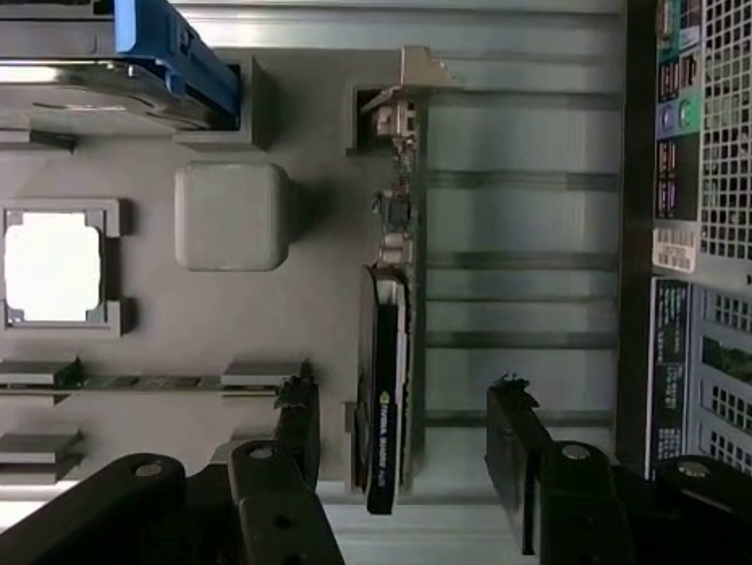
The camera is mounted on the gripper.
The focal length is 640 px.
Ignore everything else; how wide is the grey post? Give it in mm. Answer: About 30 mm
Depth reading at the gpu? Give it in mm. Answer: About 234 mm
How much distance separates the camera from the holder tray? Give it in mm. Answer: About 309 mm
